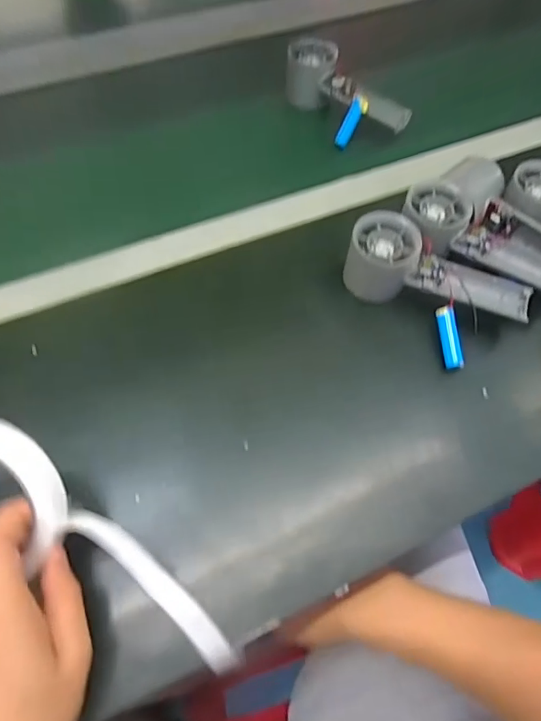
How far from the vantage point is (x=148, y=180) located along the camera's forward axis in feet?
1.93

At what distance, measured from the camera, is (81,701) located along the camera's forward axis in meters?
0.26

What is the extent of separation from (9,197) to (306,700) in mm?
605

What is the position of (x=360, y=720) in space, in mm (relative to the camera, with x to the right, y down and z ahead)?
(79, 318, 422)

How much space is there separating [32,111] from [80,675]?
53.6cm

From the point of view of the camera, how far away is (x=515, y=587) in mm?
984

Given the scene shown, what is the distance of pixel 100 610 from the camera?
12.71 inches

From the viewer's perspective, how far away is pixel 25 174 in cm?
52.5

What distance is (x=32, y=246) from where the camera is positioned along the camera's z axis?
1.794 feet

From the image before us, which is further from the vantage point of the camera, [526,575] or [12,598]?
[526,575]

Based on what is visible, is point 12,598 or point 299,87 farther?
point 299,87

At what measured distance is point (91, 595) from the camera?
32.2 centimetres

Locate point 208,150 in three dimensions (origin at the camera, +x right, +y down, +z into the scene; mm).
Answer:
(-78, -261, 594)

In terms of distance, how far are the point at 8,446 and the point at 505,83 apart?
2.719 ft

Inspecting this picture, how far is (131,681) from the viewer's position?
0.32 m

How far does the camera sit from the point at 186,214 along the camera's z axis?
0.61m

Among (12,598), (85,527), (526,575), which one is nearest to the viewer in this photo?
(12,598)

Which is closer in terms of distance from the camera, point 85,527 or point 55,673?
point 55,673

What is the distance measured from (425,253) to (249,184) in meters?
0.29

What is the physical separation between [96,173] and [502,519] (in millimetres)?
959

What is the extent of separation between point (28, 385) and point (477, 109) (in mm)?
768

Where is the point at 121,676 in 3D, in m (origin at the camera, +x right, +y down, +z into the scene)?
(-0.098, 0.208, 0.313)

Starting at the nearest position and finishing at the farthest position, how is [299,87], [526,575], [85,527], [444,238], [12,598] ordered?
[12,598]
[85,527]
[444,238]
[299,87]
[526,575]
